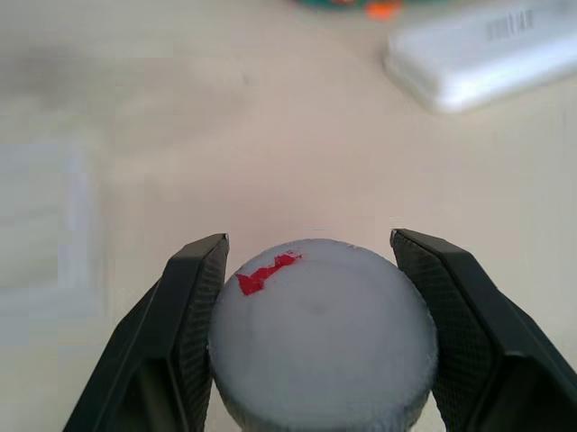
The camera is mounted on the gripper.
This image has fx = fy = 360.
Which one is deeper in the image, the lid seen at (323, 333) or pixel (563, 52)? pixel (563, 52)
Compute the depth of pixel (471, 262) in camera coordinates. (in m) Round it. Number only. 0.07
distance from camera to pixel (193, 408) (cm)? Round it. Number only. 6
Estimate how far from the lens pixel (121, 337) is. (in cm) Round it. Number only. 6
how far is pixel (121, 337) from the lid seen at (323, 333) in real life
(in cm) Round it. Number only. 4
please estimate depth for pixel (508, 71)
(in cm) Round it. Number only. 25
